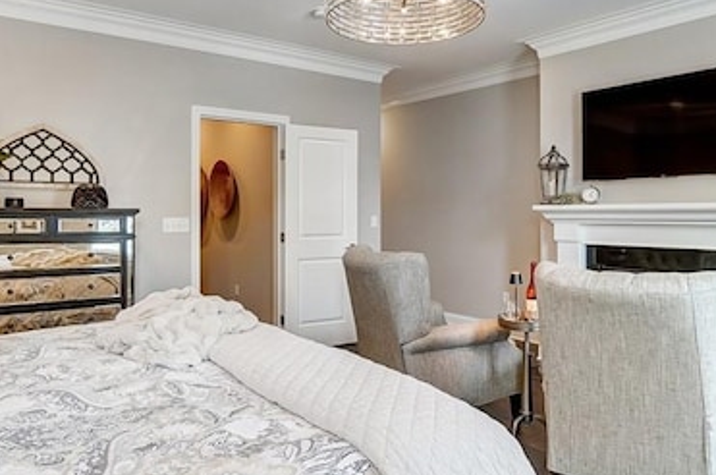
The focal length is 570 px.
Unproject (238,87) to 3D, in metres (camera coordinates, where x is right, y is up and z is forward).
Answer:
(-1.02, 1.28, 4.84)

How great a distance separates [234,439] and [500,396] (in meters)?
2.40

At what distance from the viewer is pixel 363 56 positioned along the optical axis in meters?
5.30

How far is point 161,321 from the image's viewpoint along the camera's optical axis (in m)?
2.18

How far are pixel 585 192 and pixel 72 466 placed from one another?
167 inches

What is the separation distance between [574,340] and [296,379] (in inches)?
47.0

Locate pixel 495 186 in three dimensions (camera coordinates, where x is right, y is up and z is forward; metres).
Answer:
(1.41, 0.53, 5.88)

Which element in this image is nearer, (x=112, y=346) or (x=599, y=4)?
(x=112, y=346)

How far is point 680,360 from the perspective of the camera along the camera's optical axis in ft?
6.72

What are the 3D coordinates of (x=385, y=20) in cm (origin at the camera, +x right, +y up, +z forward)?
(13, 106, 276)

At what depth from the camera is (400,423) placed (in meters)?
1.37

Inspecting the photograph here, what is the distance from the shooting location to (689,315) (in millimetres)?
1989

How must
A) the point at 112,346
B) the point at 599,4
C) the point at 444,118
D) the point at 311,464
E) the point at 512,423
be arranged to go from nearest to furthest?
1. the point at 311,464
2. the point at 112,346
3. the point at 512,423
4. the point at 599,4
5. the point at 444,118

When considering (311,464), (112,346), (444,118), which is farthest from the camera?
(444,118)

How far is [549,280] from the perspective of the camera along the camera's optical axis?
232 centimetres

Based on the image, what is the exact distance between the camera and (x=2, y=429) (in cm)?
141

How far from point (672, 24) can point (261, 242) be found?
393 centimetres

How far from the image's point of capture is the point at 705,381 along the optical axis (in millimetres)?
2028

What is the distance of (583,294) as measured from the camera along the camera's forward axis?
2.21 metres

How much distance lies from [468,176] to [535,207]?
4.90 feet

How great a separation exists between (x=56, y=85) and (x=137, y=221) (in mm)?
1102

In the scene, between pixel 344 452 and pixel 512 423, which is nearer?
pixel 344 452
